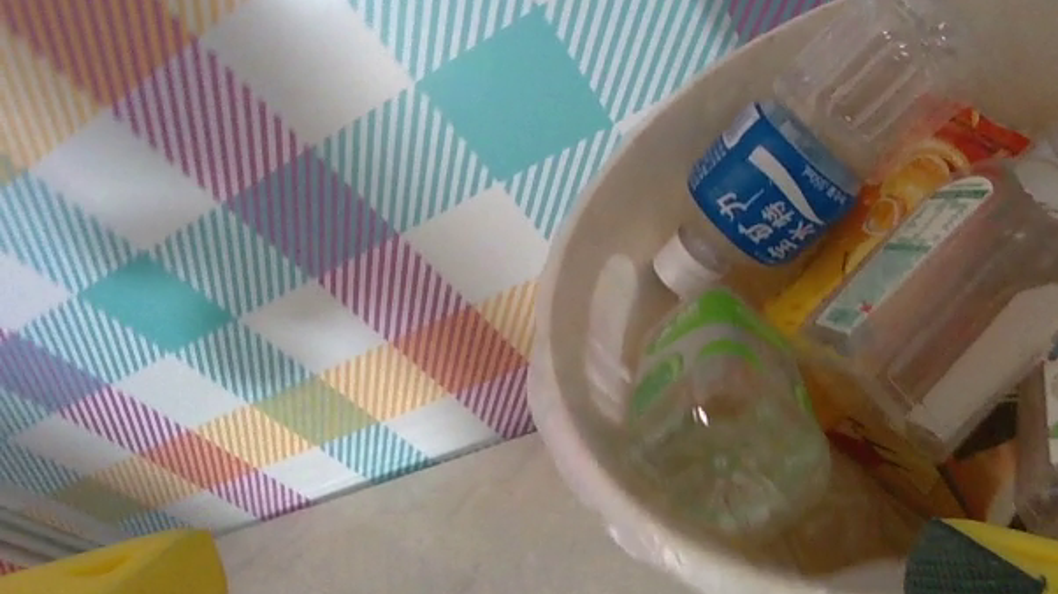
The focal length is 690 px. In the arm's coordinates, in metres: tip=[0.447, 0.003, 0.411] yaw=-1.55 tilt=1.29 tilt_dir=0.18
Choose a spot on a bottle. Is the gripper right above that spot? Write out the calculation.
Bottle: at (872, 79)
Where the gripper would land: below the image
Gap right in the image ≈ 0.088 m
Gap up in the image ≈ 0.212 m
Image right, in the arm's axes = (cos(yaw), sin(yaw)) = (cos(-1.55), sin(-1.55)) = (0.021, -1.000)
Image up, in the arm's axes = (-sin(yaw), cos(yaw)) = (1.000, 0.021)
Move = gap right × image right + gap up × image up = 0.088 × (0.021, -1.000) + 0.212 × (1.000, 0.021) = (0.214, -0.084) m
New position = tip + move = (0.447, 0.003) + (0.214, -0.084) = (0.661, -0.081) m
Distance to move = √(0.214² + (-0.084)²) = 0.230 m
Lined up (within 0.02 m)? 0.230 ≥ 0.02, so no
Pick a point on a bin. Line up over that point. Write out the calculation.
Bin: at (1041, 9)
Where the gripper would land: below the image
Gap right in the image ≈ 0.157 m
Gap up in the image ≈ 0.233 m
Image right, in the arm's axes = (cos(yaw), sin(yaw)) = (cos(-1.55), sin(-1.55)) = (0.021, -1.000)
Image up, in the arm's axes = (-sin(yaw), cos(yaw)) = (1.000, 0.021)
Move = gap right × image right + gap up × image up = 0.157 × (0.021, -1.000) + 0.233 × (1.000, 0.021) = (0.236, -0.152) m
New position = tip + move = (0.447, 0.003) + (0.236, -0.152) = (0.683, -0.149) m
Distance to move = √(0.236² + (-0.152)²) = 0.281 m
Lined up before the move (within 0.02 m)? 0.281 ≥ 0.02, so no
